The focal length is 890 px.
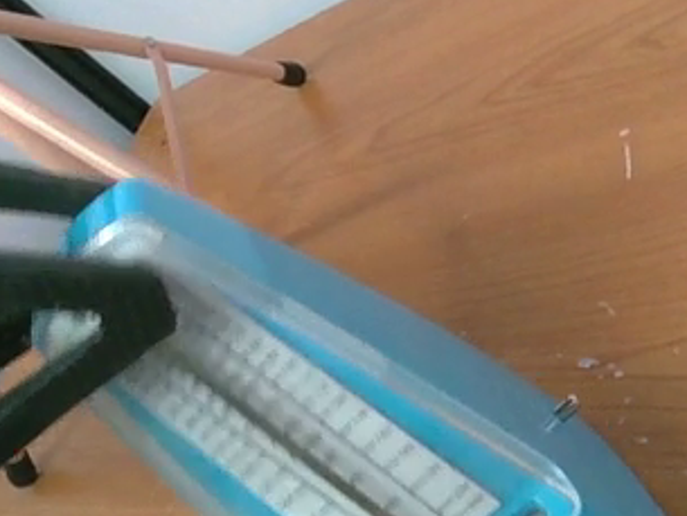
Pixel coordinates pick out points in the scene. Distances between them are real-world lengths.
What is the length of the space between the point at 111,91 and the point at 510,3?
57.4cm

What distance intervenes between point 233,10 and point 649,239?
1.864 feet

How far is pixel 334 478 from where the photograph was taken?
0.681ft

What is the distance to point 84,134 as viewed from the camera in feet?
1.391

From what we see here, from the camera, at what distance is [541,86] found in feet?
1.573

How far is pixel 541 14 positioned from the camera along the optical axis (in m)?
0.523

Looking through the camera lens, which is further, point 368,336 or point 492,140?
point 492,140

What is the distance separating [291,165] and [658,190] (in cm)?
32.0

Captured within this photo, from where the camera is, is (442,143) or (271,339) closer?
(271,339)

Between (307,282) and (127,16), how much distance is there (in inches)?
29.72

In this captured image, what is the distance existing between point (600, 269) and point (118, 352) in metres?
0.242

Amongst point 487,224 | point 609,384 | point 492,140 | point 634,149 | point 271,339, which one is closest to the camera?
point 271,339

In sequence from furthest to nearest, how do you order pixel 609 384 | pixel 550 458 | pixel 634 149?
pixel 634 149
pixel 609 384
pixel 550 458

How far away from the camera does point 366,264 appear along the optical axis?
1.635 ft

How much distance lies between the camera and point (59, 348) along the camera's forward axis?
195 mm

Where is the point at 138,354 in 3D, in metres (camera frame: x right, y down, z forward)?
(-0.043, 0.021, 0.189)

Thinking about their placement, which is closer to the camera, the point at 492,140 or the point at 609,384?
the point at 609,384

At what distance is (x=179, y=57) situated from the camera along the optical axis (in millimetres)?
610

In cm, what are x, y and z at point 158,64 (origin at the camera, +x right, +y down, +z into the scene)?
(-12.0, -12.6, 58.5)

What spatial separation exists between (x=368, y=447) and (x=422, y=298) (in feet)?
0.797

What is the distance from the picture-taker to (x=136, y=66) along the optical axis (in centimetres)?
96.8

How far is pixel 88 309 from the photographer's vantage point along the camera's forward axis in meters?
0.183

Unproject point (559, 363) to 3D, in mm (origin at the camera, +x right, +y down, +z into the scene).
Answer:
(89, 43, 357)
